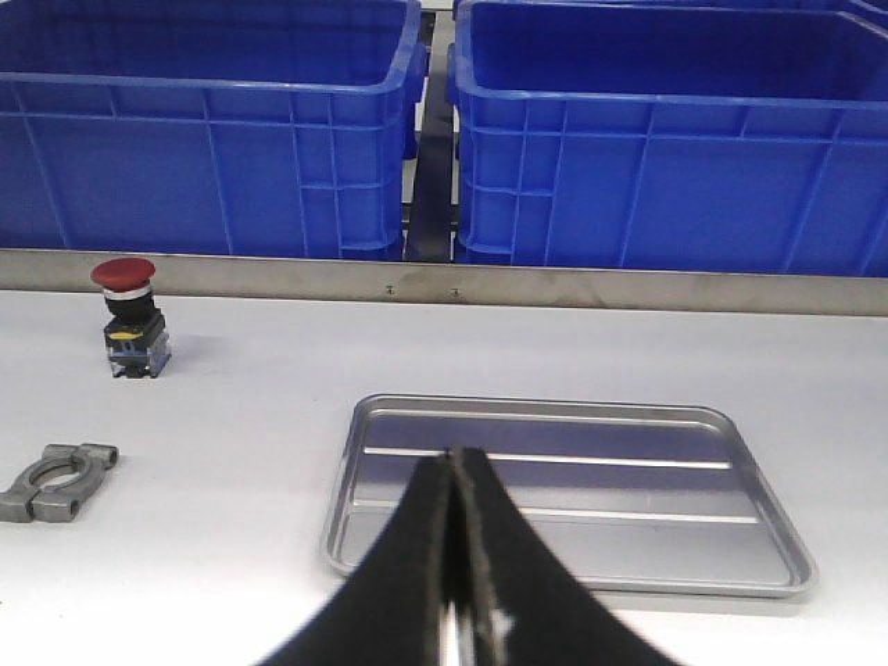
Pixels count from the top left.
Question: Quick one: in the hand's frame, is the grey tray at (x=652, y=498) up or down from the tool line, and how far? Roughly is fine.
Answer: The gripper should go 15 cm down.

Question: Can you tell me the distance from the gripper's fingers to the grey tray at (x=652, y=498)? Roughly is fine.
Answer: About 29 cm from the grey tray at (x=652, y=498).

